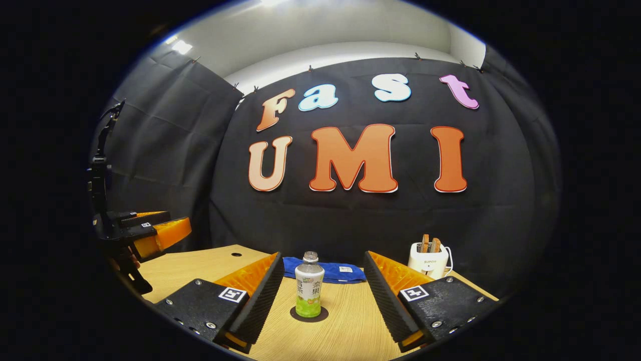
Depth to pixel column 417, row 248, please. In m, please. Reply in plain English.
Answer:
The camera is separated from pixel column 417, row 248 by 0.410m.
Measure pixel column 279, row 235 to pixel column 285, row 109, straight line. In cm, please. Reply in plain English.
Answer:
In the real scene, pixel column 279, row 235 and pixel column 285, row 109 are separated by 73.4cm, point to point.
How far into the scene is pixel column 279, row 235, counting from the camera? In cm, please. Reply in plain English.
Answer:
The distance between the lens and pixel column 279, row 235 is 64.5cm.
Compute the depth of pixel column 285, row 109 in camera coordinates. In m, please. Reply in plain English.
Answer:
Looking through the camera, pixel column 285, row 109 is about 0.788m away.
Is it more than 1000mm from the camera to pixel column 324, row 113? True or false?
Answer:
False.
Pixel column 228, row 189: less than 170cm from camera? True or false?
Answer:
True.
